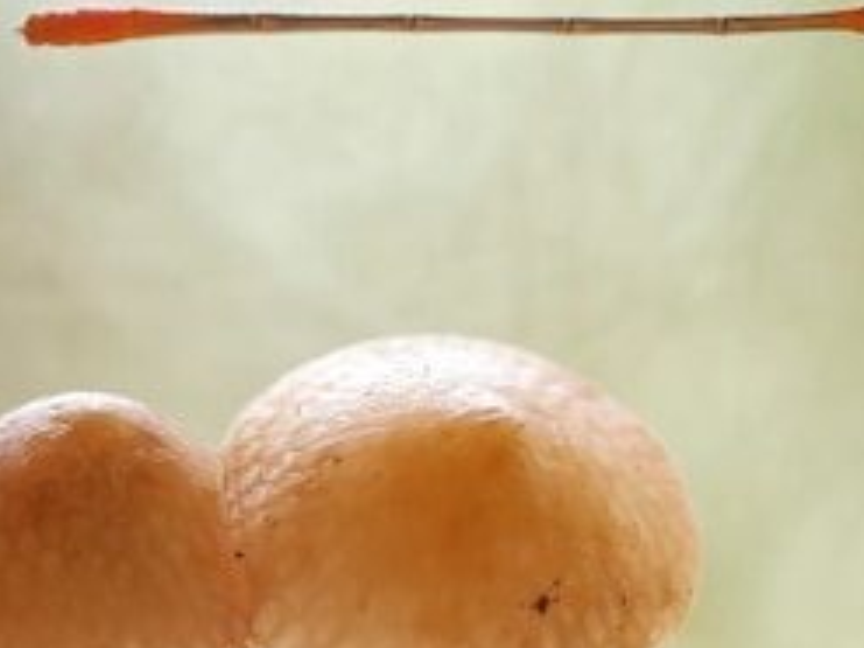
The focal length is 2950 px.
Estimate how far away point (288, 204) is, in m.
0.122
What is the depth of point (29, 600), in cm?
9.1
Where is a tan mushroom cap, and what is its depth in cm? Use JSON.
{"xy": [456, 537], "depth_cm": 9.3}
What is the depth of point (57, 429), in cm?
9.4
